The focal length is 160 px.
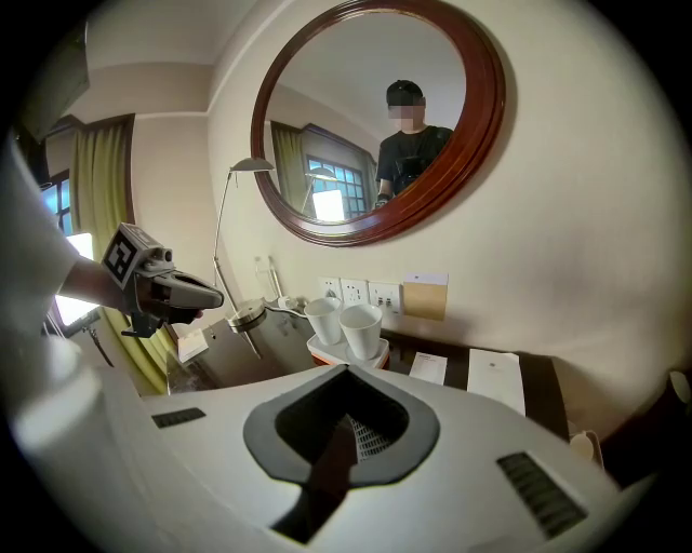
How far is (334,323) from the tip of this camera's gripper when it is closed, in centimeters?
24.4

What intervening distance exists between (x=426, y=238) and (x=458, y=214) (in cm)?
7.9

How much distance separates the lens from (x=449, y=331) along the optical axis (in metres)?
0.347

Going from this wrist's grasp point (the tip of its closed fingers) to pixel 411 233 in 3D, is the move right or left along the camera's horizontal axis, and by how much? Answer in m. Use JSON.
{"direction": "right", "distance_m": 0.141}

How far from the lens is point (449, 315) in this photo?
0.338 m

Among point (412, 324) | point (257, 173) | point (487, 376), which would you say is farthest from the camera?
point (257, 173)

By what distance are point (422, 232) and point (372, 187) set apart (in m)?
0.146

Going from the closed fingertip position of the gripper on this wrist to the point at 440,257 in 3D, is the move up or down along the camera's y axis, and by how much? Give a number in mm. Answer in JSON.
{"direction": "up", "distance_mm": 99}

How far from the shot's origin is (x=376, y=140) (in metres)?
0.282

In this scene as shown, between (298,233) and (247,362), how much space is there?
1.358 ft

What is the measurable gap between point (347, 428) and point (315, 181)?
568 millimetres

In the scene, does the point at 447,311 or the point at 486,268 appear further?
the point at 447,311

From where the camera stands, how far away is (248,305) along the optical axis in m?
0.662

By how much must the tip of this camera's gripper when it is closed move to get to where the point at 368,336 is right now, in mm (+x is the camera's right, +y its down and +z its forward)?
(42, 49, 177)

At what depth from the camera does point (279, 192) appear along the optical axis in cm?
50.7

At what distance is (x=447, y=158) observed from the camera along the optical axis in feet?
0.715

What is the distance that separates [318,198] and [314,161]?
10.7 cm

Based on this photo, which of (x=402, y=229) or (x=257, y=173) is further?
(x=257, y=173)

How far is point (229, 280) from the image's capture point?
110.6cm

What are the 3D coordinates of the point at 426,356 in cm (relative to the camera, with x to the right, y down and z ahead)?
(17.6, 17.4, 32.8)

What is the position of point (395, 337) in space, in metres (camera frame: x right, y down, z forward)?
(0.125, 0.155, 0.415)

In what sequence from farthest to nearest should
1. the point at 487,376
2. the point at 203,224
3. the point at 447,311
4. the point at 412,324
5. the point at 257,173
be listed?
the point at 203,224 > the point at 257,173 > the point at 412,324 > the point at 447,311 > the point at 487,376

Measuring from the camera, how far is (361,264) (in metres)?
0.430

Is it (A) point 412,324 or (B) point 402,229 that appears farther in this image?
(A) point 412,324

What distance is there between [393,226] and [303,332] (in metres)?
0.406

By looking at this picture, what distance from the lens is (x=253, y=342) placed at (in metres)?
0.469

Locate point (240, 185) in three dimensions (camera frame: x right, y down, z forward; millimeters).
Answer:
(-549, -483, 670)
